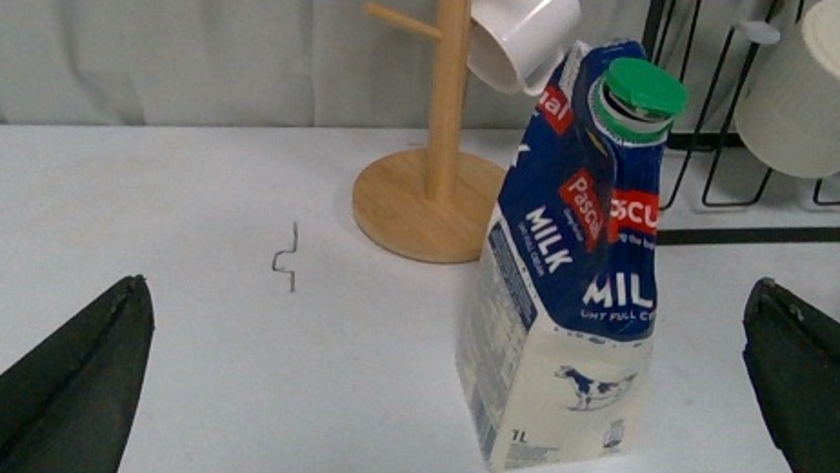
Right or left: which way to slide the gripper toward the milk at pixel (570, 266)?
Right.
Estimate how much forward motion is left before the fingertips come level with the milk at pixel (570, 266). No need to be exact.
Approximately 16 centimeters.
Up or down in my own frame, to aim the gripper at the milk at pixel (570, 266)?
Down.
